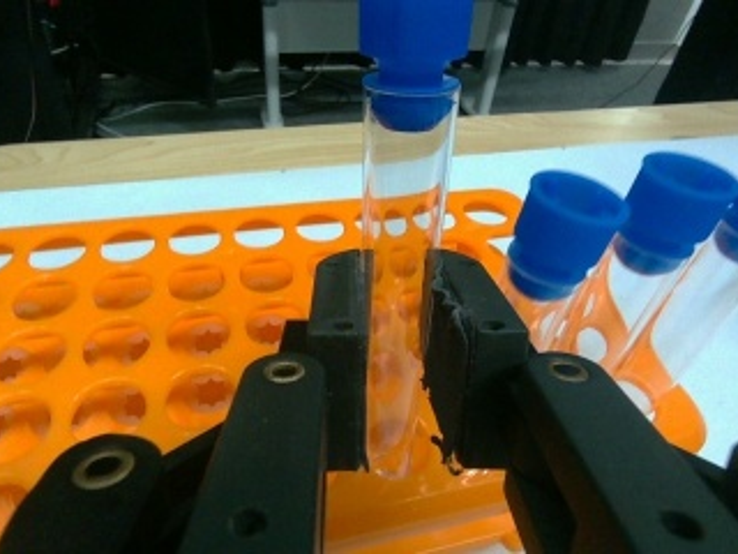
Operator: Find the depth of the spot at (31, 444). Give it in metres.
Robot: 0.121 m
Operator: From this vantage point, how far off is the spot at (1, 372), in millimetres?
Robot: 131 mm
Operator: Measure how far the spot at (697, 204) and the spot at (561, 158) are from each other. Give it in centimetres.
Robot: 28.3 cm
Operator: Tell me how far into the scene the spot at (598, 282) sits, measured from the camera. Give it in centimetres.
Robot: 10.8 cm
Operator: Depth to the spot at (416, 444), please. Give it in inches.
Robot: 4.1 in
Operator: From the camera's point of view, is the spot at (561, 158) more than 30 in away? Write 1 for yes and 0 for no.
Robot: 0
